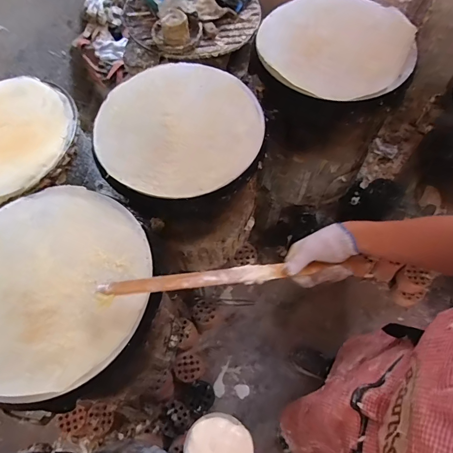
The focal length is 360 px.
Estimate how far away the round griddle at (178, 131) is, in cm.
80.4
